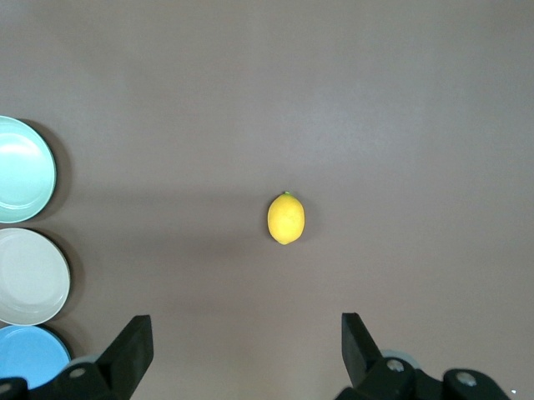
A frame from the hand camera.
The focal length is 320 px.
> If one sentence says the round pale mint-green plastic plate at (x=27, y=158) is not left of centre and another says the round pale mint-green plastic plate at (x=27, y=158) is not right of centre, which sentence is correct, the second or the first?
The second
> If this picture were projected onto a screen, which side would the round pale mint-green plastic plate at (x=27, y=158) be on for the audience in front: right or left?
Left
